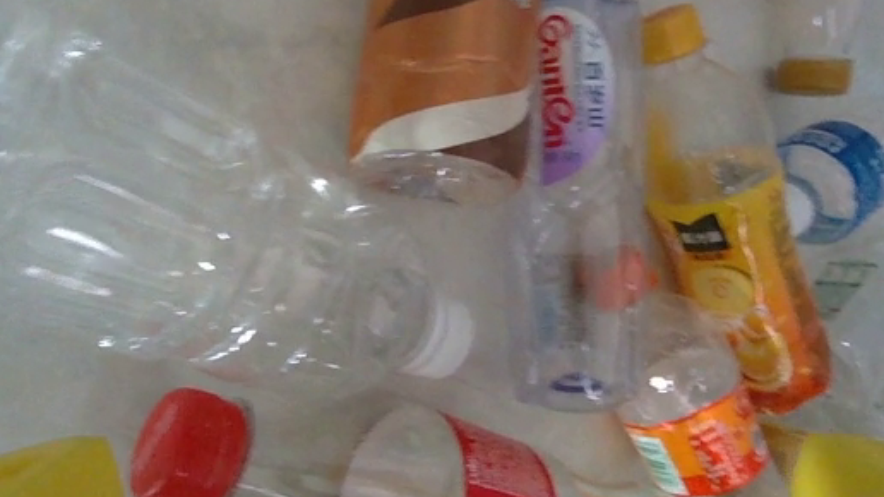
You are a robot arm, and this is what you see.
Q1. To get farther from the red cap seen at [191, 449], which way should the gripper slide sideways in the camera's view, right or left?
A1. right

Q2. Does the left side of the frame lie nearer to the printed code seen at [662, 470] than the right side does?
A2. no

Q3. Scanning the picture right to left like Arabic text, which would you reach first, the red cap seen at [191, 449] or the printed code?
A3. the printed code

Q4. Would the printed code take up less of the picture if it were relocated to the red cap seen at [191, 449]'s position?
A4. no

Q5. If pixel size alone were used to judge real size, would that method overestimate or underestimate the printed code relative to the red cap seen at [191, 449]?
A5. underestimate

